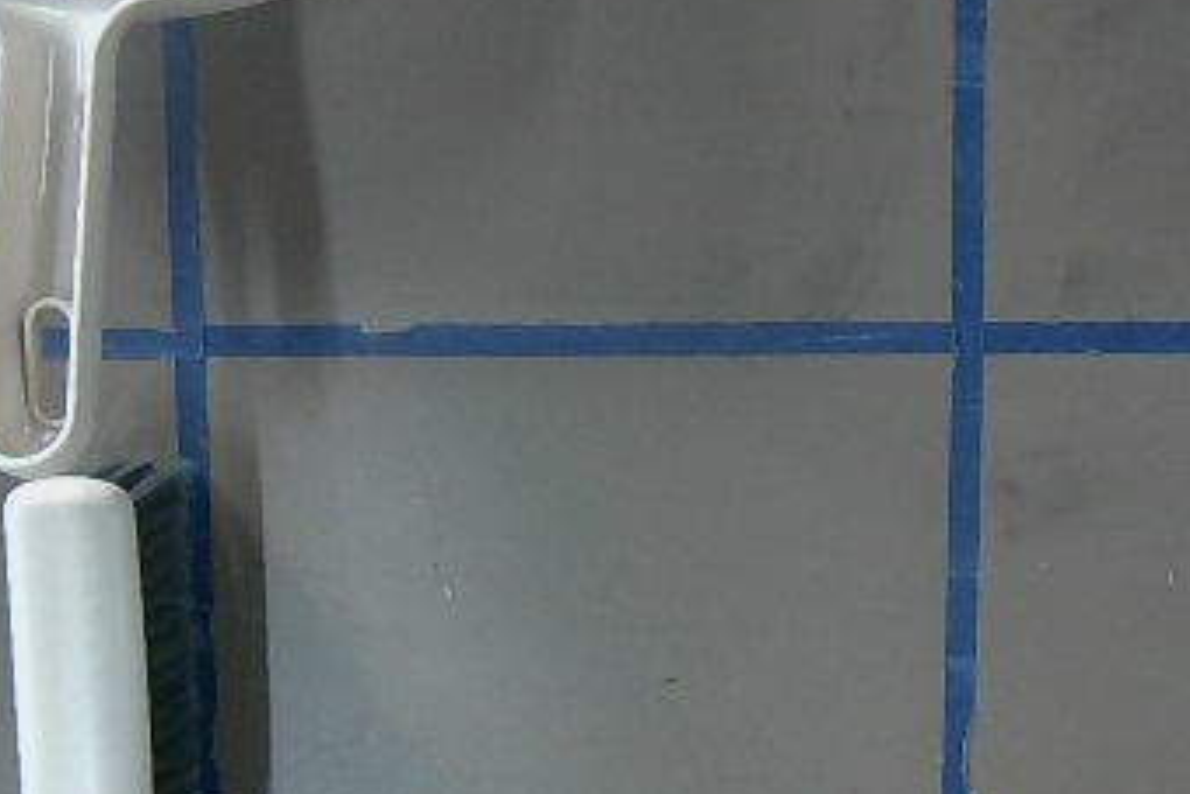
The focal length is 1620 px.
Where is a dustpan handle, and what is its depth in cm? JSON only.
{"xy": [33, 393], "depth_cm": 47.5}
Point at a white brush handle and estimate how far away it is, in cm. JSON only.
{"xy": [71, 526], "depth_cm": 46.1}
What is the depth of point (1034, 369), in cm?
50.3
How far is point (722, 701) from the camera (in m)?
0.520
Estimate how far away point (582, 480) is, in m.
0.511
